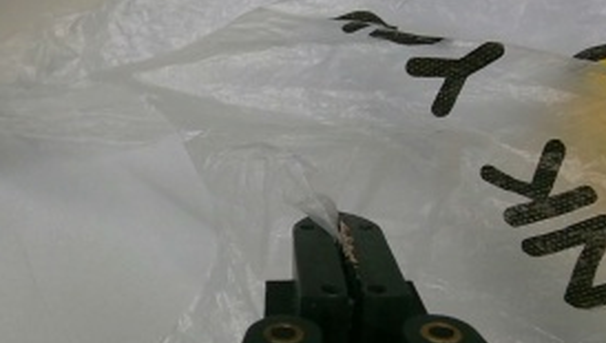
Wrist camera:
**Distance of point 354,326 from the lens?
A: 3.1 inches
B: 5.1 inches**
A: 3.1 inches

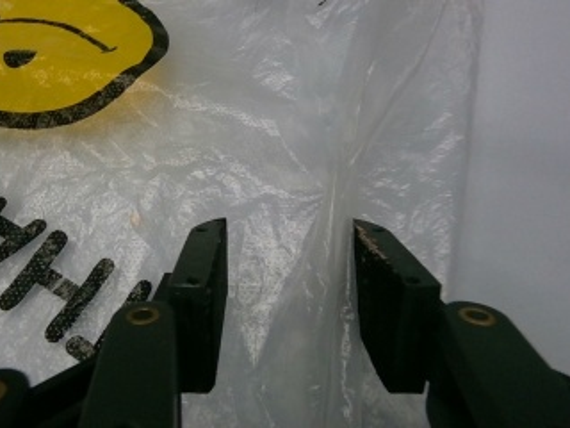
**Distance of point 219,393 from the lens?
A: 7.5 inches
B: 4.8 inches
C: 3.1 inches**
C: 3.1 inches

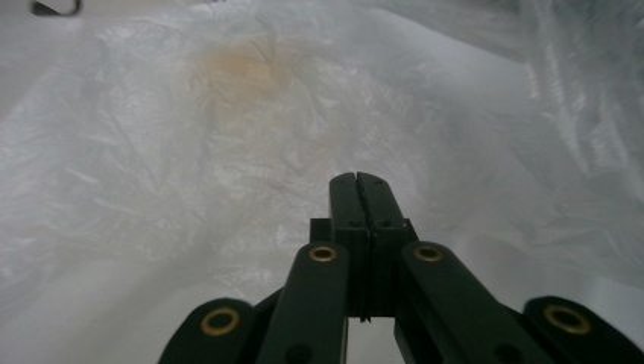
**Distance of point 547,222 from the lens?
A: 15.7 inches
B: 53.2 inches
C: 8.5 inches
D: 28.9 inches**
C: 8.5 inches

